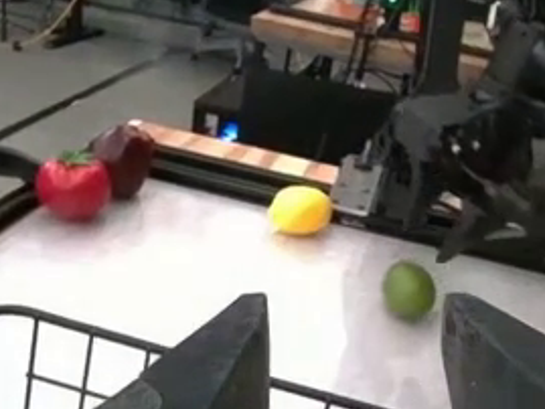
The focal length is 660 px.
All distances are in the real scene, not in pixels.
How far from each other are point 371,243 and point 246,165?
0.210 metres

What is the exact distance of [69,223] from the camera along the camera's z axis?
65.2cm

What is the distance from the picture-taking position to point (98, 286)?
56.3 cm

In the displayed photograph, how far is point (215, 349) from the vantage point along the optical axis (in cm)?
8.2

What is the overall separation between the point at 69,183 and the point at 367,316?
12.04 inches

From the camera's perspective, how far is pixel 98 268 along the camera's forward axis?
0.589 m

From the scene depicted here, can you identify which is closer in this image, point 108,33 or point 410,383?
point 410,383

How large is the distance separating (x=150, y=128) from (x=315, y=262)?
0.353 meters

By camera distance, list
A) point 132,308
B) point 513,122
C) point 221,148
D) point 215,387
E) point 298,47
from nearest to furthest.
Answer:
point 215,387
point 513,122
point 132,308
point 221,148
point 298,47

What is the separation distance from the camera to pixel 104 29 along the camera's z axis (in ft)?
15.467

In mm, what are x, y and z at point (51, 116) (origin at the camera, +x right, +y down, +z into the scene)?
(-1039, -415, 3131)

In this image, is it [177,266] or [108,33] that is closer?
[177,266]

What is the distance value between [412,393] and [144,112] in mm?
3004

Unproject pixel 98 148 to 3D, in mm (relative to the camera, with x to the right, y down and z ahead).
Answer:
(-182, -58, 694)

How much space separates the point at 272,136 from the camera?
6.397 ft

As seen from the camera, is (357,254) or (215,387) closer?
(215,387)

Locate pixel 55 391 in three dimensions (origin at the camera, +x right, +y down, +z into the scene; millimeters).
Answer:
(-142, 123, 434)

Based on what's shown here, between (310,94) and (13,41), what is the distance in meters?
2.902

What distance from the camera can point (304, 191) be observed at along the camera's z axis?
695 mm

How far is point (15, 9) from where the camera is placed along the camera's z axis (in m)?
4.661

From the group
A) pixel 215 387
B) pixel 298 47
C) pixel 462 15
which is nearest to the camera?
pixel 215 387

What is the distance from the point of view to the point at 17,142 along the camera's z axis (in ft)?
9.136

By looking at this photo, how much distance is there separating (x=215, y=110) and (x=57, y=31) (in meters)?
2.618
